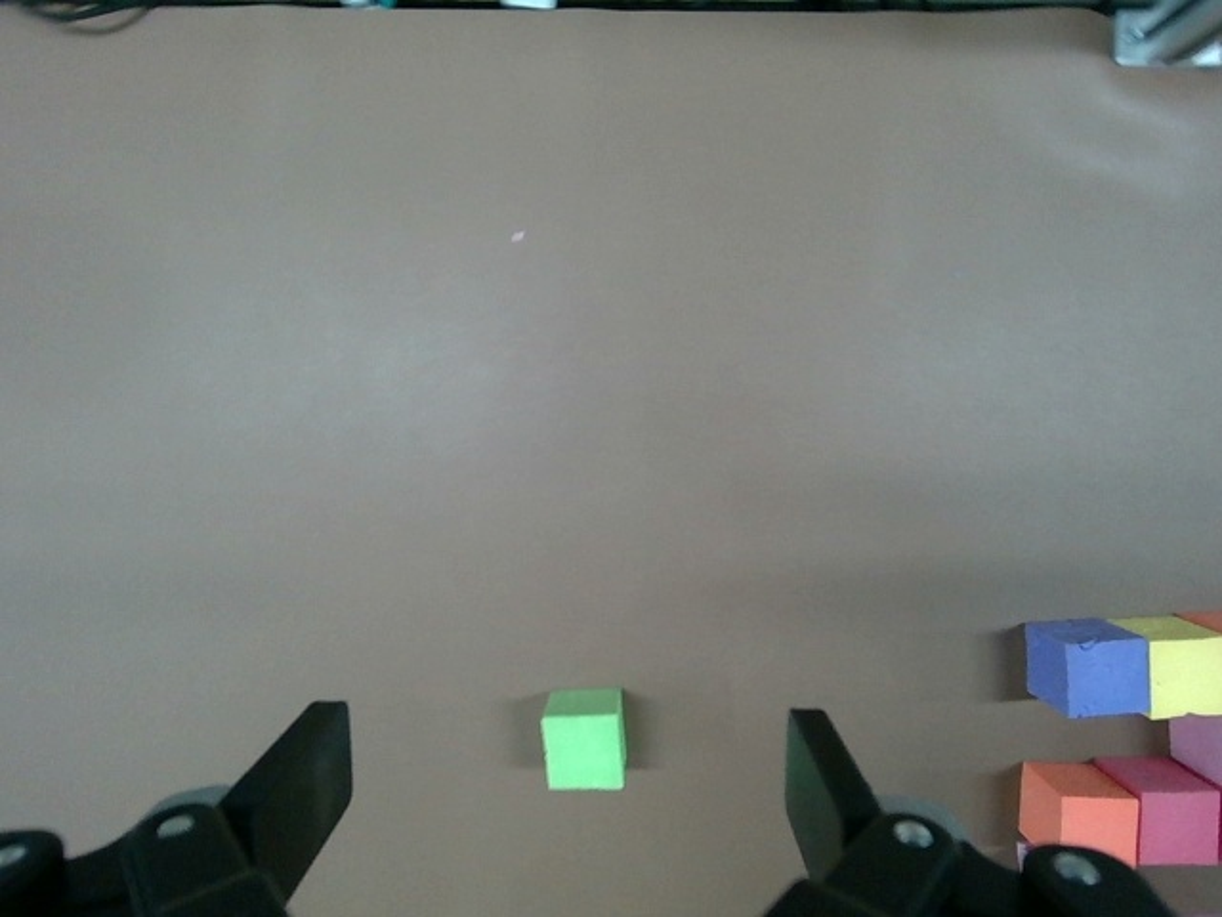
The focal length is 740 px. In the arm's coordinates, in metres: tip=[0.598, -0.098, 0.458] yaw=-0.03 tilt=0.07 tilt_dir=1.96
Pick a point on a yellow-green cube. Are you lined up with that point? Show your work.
Yellow-green cube: pixel (583, 721)
Where the gripper would land: (621, 525)
Offset right in the image ≈ -0.032 m
Offset up in the image ≈ -0.148 m
Image right, in the arm's axes = (cos(yaw), sin(yaw)) = (cos(-0.03), sin(-0.03)) = (1.000, -0.030)
Image up, in the arm's axes = (-sin(yaw), cos(yaw)) = (0.030, 1.000)
Move = offset right * image right + offset up * image up = -0.032 * (1.000, -0.030) + (-0.148) * (0.030, 1.000) = (-0.036, -0.147) m
Target = tip + move = (0.598, -0.098) + (-0.036, -0.147) = (0.562, -0.245) m
Distance to move = sqrt((-0.036)^2 + (-0.147)^2) = 0.151 m
Lined up (within 0.02 m)? 0.151 >= 0.02, so no
